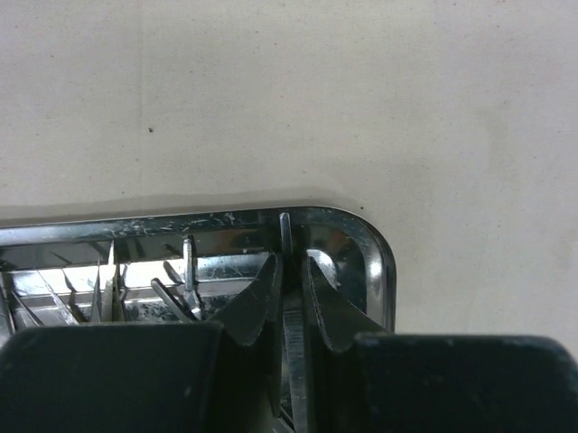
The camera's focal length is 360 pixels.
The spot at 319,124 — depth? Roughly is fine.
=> ~13 cm
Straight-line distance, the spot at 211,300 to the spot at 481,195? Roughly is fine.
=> ~12 cm
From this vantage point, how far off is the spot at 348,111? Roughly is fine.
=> ~13 cm
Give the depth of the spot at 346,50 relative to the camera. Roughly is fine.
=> ~13 cm
